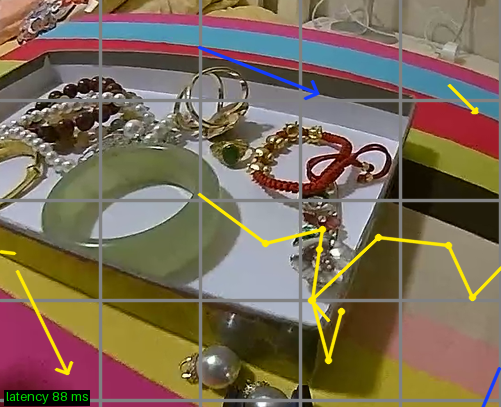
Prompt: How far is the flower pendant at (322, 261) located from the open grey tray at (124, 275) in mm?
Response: Roughly 69 millimetres.

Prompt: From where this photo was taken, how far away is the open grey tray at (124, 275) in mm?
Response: I'd say 131 millimetres.

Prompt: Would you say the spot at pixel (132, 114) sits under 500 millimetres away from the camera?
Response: Yes

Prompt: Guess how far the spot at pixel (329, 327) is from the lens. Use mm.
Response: It's about 114 millimetres away.

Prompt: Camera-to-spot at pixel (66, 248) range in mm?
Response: About 137 millimetres.

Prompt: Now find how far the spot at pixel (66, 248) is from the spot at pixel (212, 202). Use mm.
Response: Close to 59 millimetres.

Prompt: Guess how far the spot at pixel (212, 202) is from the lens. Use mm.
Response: Roughly 168 millimetres from the viewpoint.

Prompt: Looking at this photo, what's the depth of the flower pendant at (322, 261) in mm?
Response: That's 153 millimetres.

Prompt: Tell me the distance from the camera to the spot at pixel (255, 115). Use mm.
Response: It's roughly 261 millimetres from the lens.

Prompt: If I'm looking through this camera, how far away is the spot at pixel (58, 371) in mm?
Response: About 132 millimetres.

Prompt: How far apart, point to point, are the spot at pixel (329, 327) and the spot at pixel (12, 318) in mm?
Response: About 124 millimetres apart.

